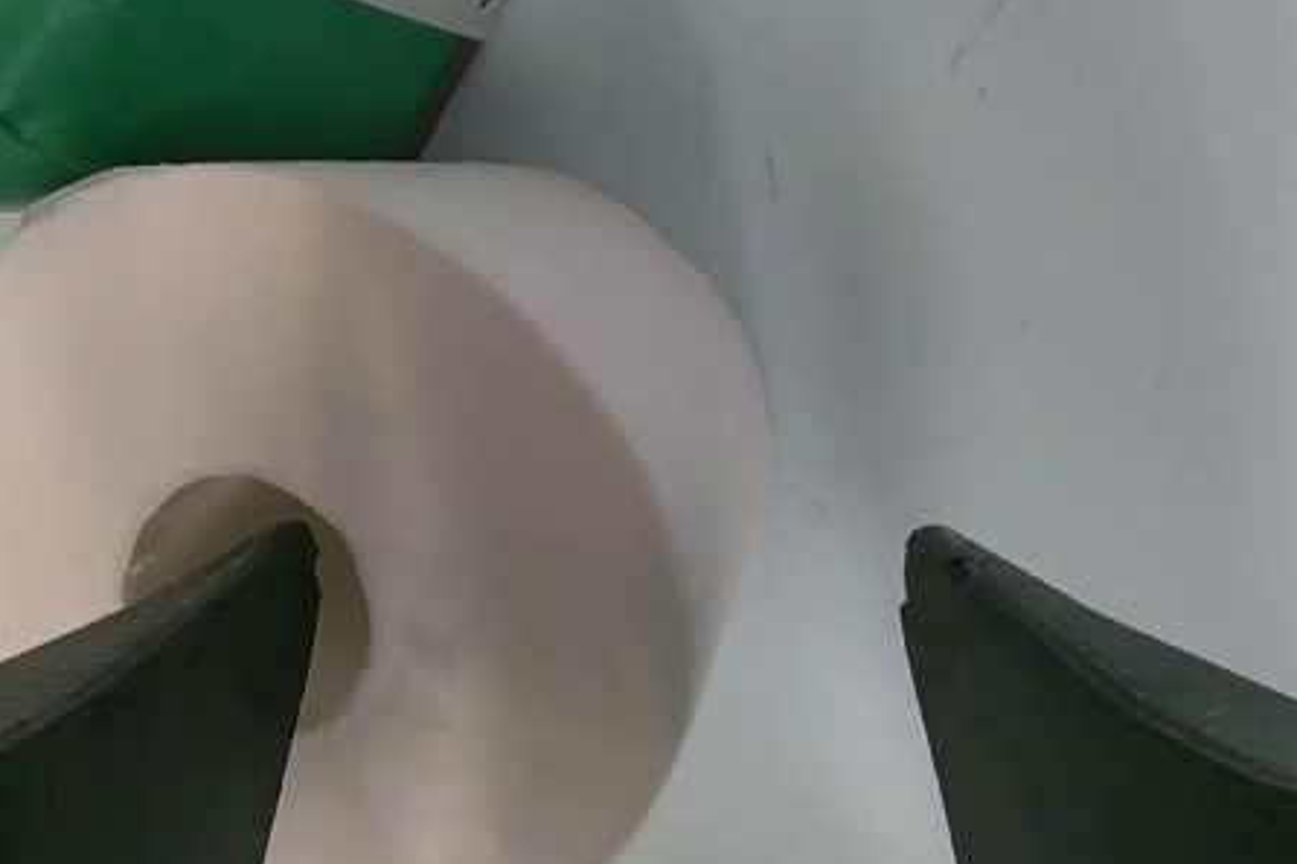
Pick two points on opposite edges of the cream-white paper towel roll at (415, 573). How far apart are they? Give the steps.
Actual size ≈ 10.0 cm
Edges: (22, 233), (660, 785)
Apparent size = √((660 − 22)² + (785 − 233)²) = 844 px
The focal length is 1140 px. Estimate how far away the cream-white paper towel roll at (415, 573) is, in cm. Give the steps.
Distance = focal length × actual size ÷ apparent size = 1140 × 10.0 ÷ 844 = 13.5 cm
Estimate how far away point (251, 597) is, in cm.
12.3
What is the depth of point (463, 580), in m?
0.130
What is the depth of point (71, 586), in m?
0.144
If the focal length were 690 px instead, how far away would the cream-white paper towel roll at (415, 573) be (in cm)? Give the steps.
Distance = focal length × actual size ÷ apparent size = 690 × 10.0 ÷ 844 = 8.2 cm
